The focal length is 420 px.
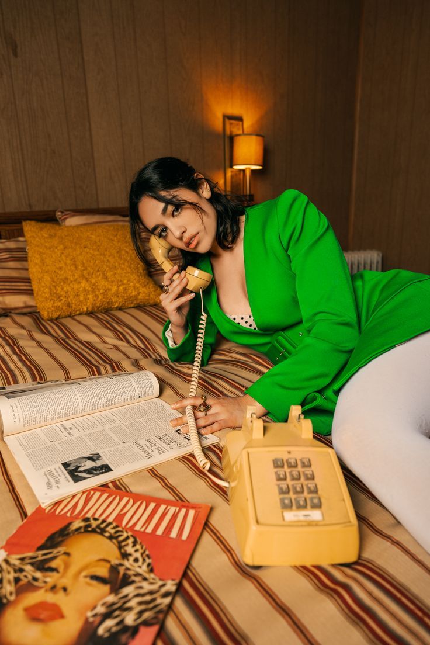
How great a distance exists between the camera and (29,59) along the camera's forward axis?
7.14 ft

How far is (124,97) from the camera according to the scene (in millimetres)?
2484

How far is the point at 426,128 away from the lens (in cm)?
301

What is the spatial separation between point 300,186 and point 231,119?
2.62ft

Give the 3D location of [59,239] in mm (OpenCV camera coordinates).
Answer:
(-666, -353, 1799)

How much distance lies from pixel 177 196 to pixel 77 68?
1.69 meters

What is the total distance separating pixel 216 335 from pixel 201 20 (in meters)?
2.23

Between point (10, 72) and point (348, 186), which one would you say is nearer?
point (10, 72)

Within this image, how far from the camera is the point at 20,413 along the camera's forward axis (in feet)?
2.95

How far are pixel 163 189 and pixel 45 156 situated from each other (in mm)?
1526

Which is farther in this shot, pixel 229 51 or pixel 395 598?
pixel 229 51

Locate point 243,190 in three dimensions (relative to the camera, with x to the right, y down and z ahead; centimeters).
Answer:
(20, -94, 299)

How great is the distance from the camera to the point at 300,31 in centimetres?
304

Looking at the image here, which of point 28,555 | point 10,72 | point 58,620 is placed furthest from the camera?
point 10,72

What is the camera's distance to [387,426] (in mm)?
732

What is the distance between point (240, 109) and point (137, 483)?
280 centimetres

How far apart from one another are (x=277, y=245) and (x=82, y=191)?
67.2 inches

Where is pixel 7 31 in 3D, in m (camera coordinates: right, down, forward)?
(-1.03, -1.45, 2.10)

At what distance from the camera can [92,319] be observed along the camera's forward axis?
1.73 meters

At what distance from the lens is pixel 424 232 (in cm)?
314

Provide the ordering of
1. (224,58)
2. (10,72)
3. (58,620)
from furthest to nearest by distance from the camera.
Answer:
(224,58), (10,72), (58,620)

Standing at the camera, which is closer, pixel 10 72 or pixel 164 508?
pixel 164 508

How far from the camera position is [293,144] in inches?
126
